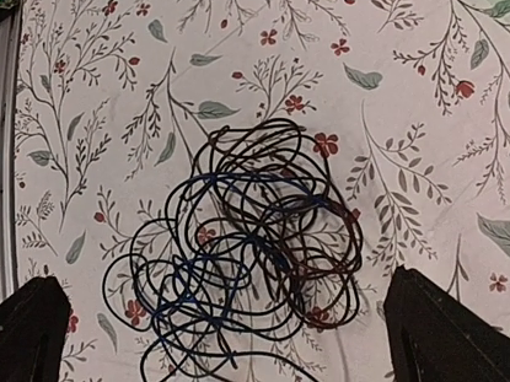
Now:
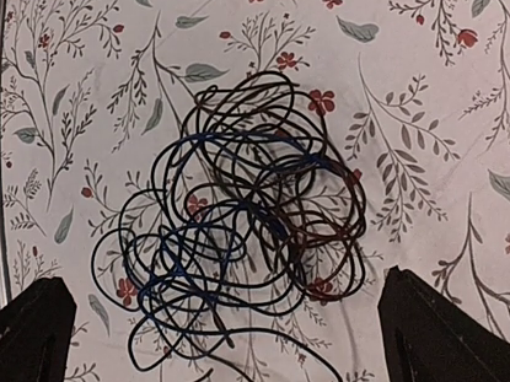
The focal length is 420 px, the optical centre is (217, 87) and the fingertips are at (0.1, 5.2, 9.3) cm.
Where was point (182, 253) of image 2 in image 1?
[191, 280]
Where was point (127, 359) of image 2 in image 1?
[136, 376]
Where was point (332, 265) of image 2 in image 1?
[329, 296]
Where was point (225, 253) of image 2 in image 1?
[231, 282]
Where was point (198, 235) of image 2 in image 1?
[206, 263]
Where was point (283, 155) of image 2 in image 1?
[288, 194]
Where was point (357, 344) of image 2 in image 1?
[349, 368]
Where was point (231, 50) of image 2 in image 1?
[243, 91]
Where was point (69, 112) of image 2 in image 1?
[84, 139]
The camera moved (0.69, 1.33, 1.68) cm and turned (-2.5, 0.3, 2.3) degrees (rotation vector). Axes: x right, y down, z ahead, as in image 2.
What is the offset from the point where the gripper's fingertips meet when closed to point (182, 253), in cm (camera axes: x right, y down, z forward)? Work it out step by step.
Same point in image 1: (191, 280)
Lens distortion: noticeable, but triangulation still works here
Without the rotation = (191, 280) rotated by (2.5, -0.3, -2.3) degrees = (197, 259)
Shift in x = 197 - 182 = 15 px
Pixels from centre = 197 - 217 = -20 px
Depth = (focal length * move right - pixels from centre * move ahead) / shift = (420 * 0.69 - (-20) * 1.68) / 15 = (289.8 - (-33.6)) / 15 = 323.4 / 15 = 21.6 cm
Right of the camera ~ -1.9 cm
Down from the camera ~ 9.1 cm
From the fingertips = (right, down, depth) - fingertips = (-1.9, 9.1, 21.6) - (0.1, 5.2, 9.3) = (-2.0, 3.9, 12.3) cm
If I closed now, would that point be between the fingertips? no
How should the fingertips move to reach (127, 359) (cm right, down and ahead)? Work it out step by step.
Same point in image 1: (136, 376)
Lens distortion: too large to triangulate
Estimated depth ~ 22.2 cm
Right of the camera ~ -5.7 cm
Down from the camera ~ 17.2 cm
From the fingertips = (right, down, depth) - fingertips = (-5.7, 17.2, 22.2) - (0.1, 5.2, 9.3) = (-5.8, 12.0, 12.9) cm
If I closed now, would that point be between the fingertips? no
